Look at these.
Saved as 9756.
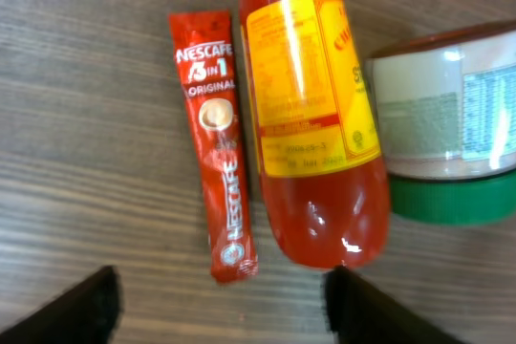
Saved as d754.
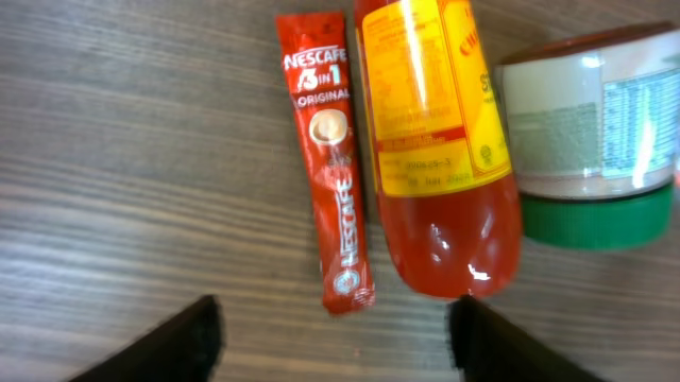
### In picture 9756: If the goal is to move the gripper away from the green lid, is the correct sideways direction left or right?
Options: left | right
left

